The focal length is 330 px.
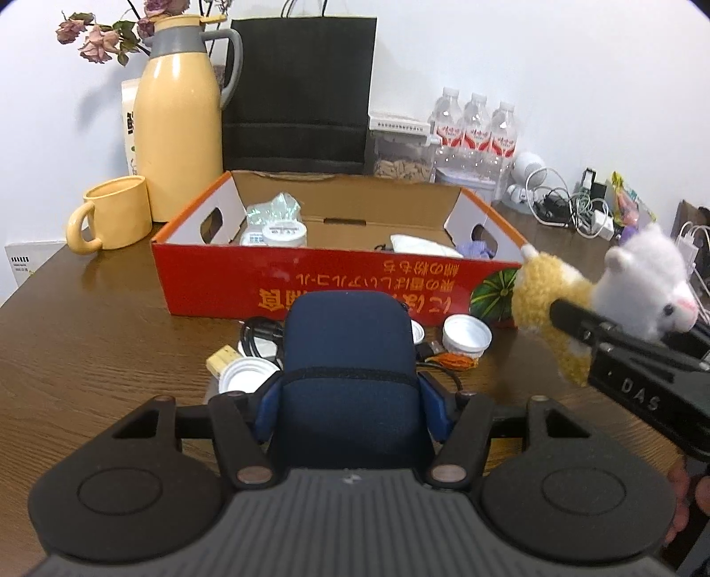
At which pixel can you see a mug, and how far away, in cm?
(116, 213), 33.3 cm

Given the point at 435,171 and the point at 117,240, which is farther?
the point at 435,171

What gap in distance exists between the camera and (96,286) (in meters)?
0.288

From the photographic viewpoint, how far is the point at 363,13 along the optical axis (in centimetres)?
46.8

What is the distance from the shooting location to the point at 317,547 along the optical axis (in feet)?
0.133

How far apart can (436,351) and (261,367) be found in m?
0.133

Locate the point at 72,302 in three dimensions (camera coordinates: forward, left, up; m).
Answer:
(0.260, 0.299, -0.007)

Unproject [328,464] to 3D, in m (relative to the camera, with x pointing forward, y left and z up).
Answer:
(0.100, 0.008, -0.056)

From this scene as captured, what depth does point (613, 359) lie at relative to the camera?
0.350 ft

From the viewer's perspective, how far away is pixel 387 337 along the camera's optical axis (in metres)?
0.128

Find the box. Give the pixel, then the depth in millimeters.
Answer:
(310, 275), 243 millimeters

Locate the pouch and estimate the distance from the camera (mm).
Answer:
[350, 354], 123 mm

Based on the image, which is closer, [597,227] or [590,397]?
[590,397]

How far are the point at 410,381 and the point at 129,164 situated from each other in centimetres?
58.6

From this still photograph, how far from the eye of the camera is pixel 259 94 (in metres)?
0.472

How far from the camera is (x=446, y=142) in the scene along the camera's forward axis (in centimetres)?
57.7

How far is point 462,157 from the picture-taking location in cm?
59.6

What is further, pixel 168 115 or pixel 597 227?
pixel 597 227

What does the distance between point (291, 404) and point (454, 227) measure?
38.8 centimetres

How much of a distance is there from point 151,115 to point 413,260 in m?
0.399
